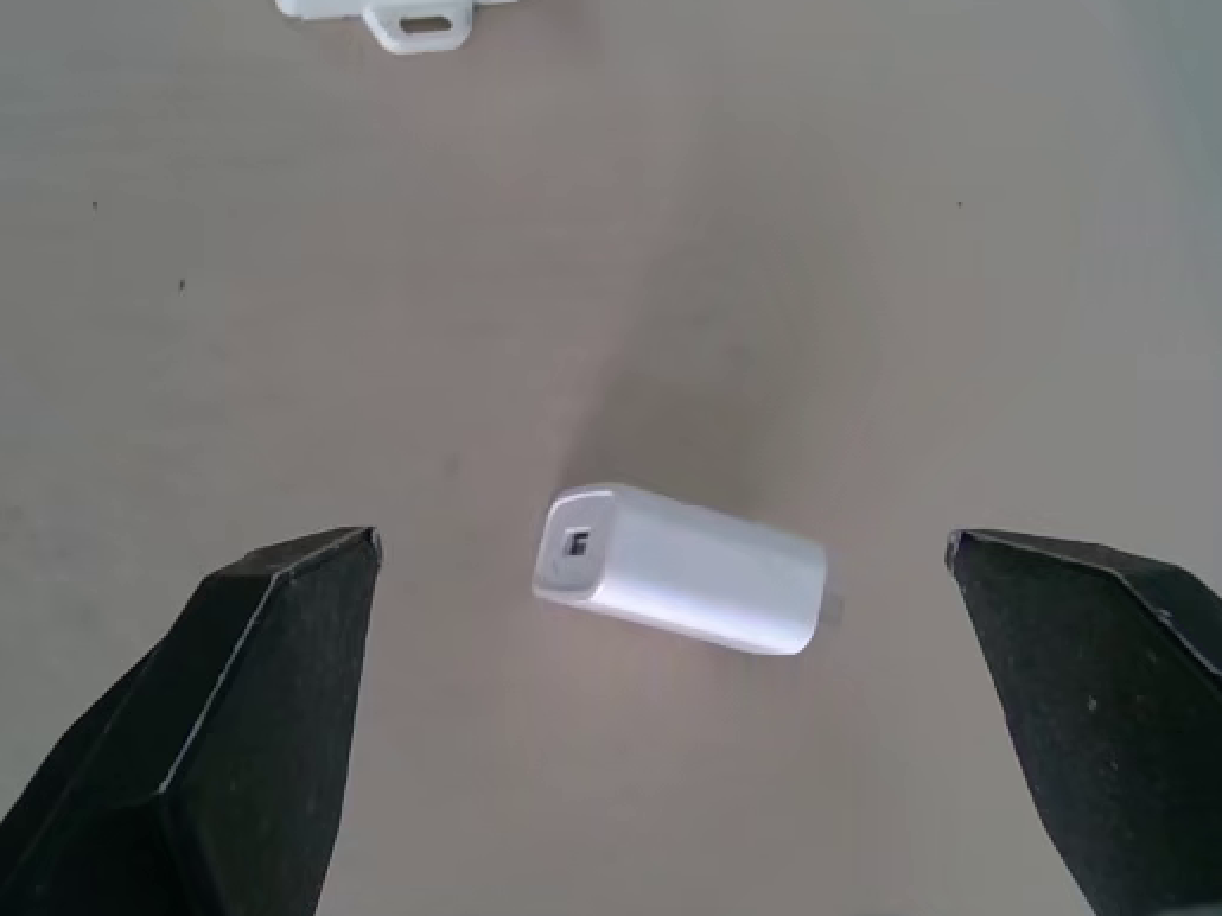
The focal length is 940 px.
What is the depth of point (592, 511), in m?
0.186
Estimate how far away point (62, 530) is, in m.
0.166
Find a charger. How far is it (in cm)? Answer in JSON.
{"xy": [682, 570], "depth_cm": 18.3}
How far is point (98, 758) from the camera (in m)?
0.060
